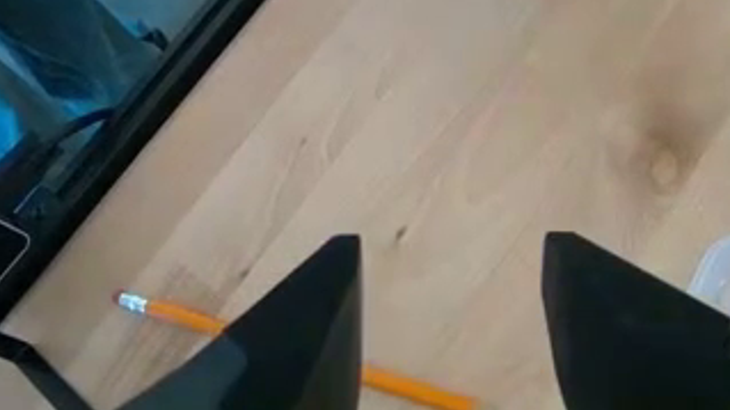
I'd like the distance from the camera to the point at 657,298.
(A) 21.6 centimeters (B) 8.3 centimeters (C) 13.4 centimeters (D) 5.2 centimeters
B
Checking: how far is the point at 600,184 from my camera right now?
(A) 21.9 centimeters (B) 32.2 centimeters
B
From this vantage point, how far off is the point at 204,40?
(A) 40.2 centimeters (B) 75.2 centimeters (C) 21.4 centimeters
A
From where this photo was taken, how far away is the point at 133,271?
(A) 53.4 centimeters (B) 37.1 centimeters (C) 76.8 centimeters (D) 25.8 centimeters
B
How far back from the lens is the point at 74,392?
(A) 10.1 centimeters (B) 35.7 centimeters (C) 19.0 centimeters (D) 5.3 centimeters
B
